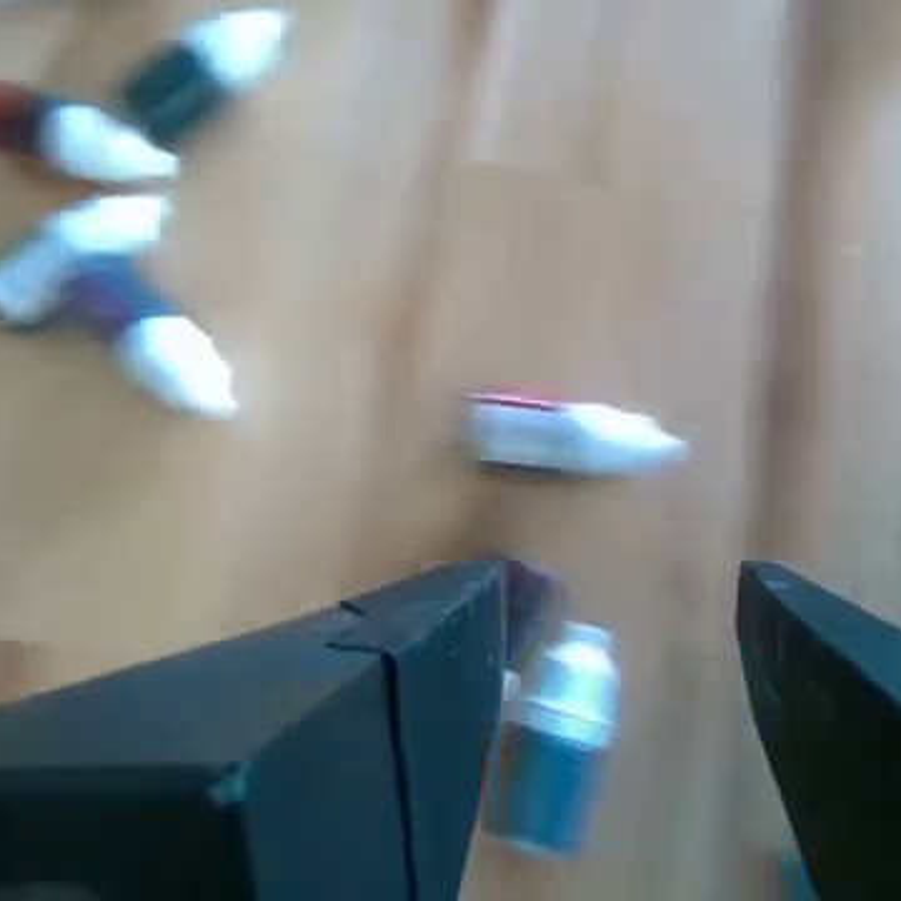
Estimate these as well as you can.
Operator: vertical gripper-frame offset to the bottle at <53, 128>, in cm? Return JSON. Use signs: + is down.
Robot: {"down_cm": -6.0}
Operator: Along the approach vector, what's the offset from the TCP to the bottle at <53, 128>, in cm? Return JSON.
Robot: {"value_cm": 12.6}
Operator: Looking at the image, how far left or right of the fingertips is the bottle at <53, 128>, in cm? Return JSON. Positive means right.
Robot: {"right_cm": -14.0}
